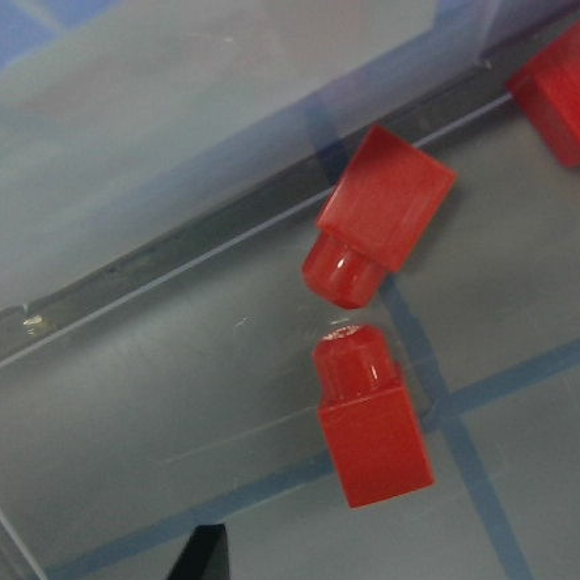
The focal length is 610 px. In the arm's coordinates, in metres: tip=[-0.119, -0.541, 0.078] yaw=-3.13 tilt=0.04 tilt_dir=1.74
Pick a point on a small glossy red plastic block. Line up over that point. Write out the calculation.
Small glossy red plastic block: pixel (372, 427)
Spot straight below the gripper: (399, 469)
Offset right in the image: about -0.009 m
Offset up in the image: about 0.014 m
Image right, in the arm's axes = (cos(yaw), sin(yaw)) = (cos(-3.13), sin(-3.13)) = (-1.000, -0.012)
Image up, in the arm's axes = (-sin(yaw), cos(yaw)) = (0.012, -1.000)
Move = offset right * image right + offset up * image up = -0.009 * (-1.000, -0.012) + 0.014 * (0.012, -1.000) = (0.009, -0.014) m
New position = tip + move = (-0.119, -0.541) + (0.009, -0.014) = (-0.110, -0.555) m
Length of the move = sqrt(0.009^2 + (-0.014)^2) = 0.017 m
Lined up before moving (within 0.02 m)? 0.017 < 0.02, so yes
